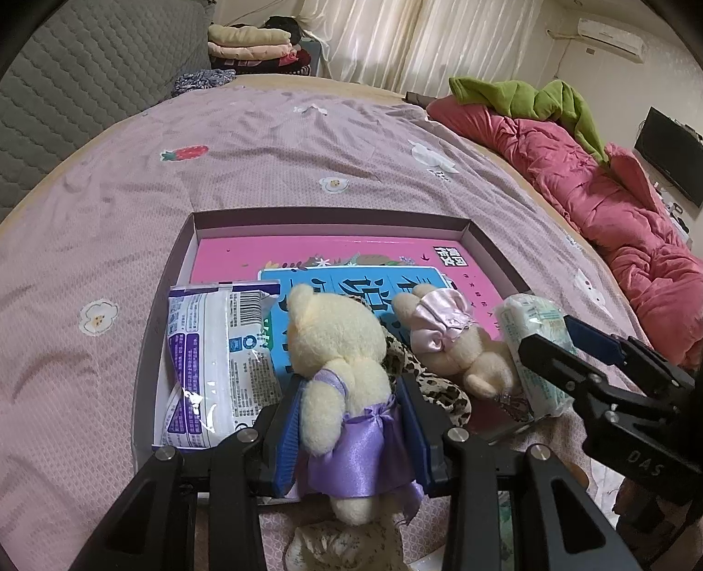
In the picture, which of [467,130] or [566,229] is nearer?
[566,229]

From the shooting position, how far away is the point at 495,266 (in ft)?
0.90

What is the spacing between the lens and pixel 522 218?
43.8cm

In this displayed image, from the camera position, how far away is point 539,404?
4.96 inches

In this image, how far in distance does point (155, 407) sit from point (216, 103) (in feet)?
2.29

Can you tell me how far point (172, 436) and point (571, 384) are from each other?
196 mm

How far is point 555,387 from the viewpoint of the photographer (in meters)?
0.12

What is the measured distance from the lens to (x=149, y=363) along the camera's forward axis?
123 millimetres

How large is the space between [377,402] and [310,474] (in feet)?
0.13

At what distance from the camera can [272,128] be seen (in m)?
0.44

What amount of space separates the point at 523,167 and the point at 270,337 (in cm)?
90.8

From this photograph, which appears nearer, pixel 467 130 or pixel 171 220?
pixel 171 220

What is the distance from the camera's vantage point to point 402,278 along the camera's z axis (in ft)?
0.82

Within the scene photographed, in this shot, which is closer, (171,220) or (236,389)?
(236,389)

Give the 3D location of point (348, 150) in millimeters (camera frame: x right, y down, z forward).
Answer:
(-5, -223, 430)

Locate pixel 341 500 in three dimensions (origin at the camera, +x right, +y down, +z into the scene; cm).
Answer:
(-0.4, 8.0, 8.3)

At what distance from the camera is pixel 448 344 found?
0.549 feet
